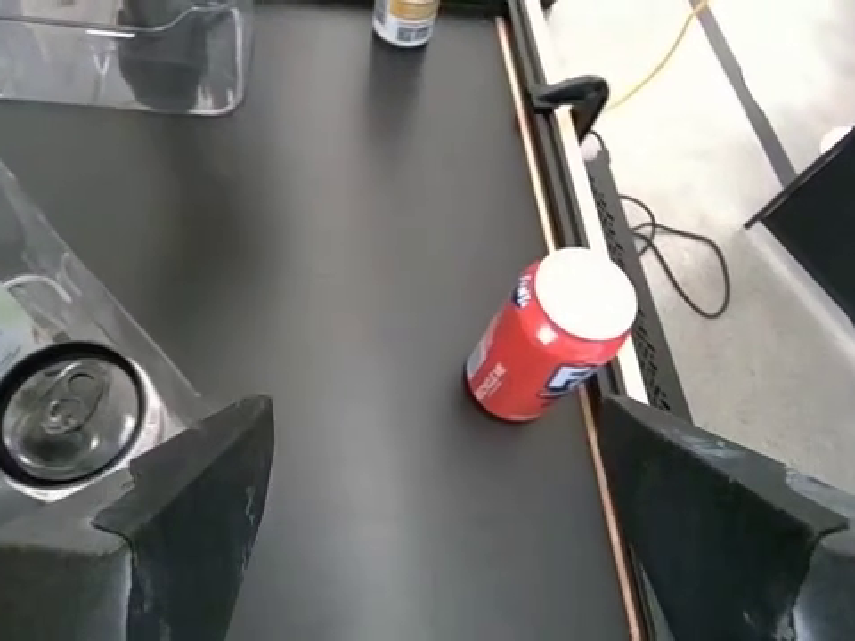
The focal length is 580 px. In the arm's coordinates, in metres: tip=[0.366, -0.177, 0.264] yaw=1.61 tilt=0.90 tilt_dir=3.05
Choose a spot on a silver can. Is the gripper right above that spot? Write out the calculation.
Silver can: at (77, 417)
Where the gripper would land: (325, 583)
Error right in the image ≈ -0.103 m
Error up in the image ≈ 0.035 m
Image right, in the arm's axes = (cos(yaw), sin(yaw)) = (cos(1.61), sin(1.61)) = (-0.039, 0.999)
Image up, in the arm's axes = (-sin(yaw), cos(yaw)) = (-0.999, -0.039)
Move = error right × image right + error up × image up = -0.103 × (-0.039, 0.999) + 0.035 × (-0.999, -0.039) = (-0.031, -0.104) m
Goal = tip + move = (0.366, -0.177) + (-0.031, -0.104) = (0.335, -0.281) m
Length of the move = √((-0.031)² + (-0.104)²) = 0.109 m
Lined up (within 0.02 m)? 0.109 ≥ 0.02, so no
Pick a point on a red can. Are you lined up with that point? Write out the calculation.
Red can: at (560, 326)
Where the gripper would land: (325, 583)
Error right in the image ≈ 0.102 m
Error up in the image ≈ 0.106 m
Image right, in the arm's axes = (cos(yaw), sin(yaw)) = (cos(1.61), sin(1.61)) = (-0.039, 0.999)
Image up, in the arm's axes = (-sin(yaw), cos(yaw)) = (-0.999, -0.039)
Move = error right × image right + error up × image up = 0.102 × (-0.039, 0.999) + 0.106 × (-0.999, -0.039) = (-0.110, 0.098) m
Goal = tip + move = (0.366, -0.177) + (-0.110, 0.098) = (0.256, -0.079) m
Length of the move = √((-0.110)² + 0.098²) = 0.147 m
Lined up (within 0.02 m)? 0.147 ≥ 0.02, so no
